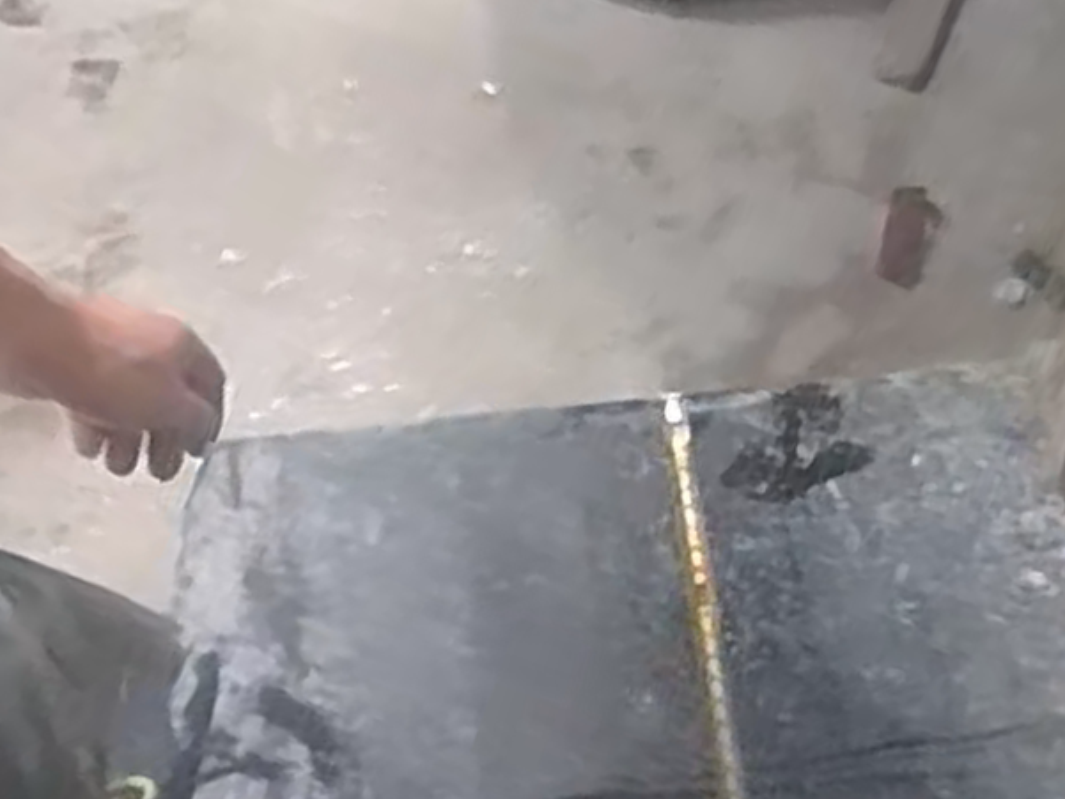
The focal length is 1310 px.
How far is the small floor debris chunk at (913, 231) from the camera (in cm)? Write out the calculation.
Edge pixels: (924, 189), (888, 284)
True size ≈ 12.0 cm
Size in pixels = √((924 - 888)² + (284 - 189)²) = 102 px
Distance from the camera = focal length × true size / size in pixels = 1310 × 12.0 / 102 = 154.1 cm
